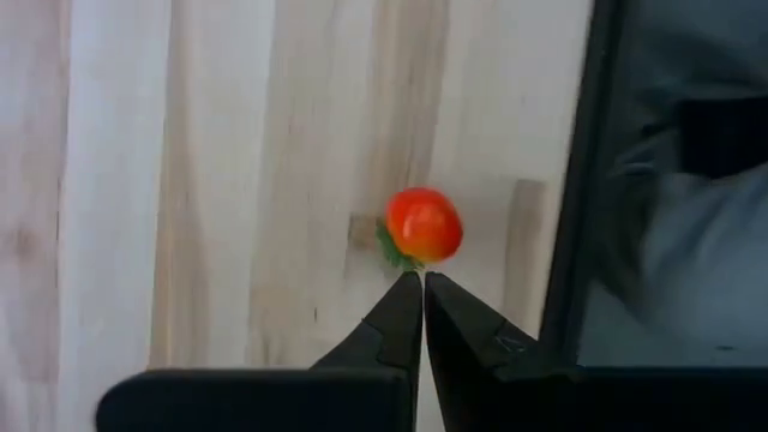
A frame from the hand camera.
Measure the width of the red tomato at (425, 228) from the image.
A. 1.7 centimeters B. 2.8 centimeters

B

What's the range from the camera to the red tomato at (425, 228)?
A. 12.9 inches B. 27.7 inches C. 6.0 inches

C

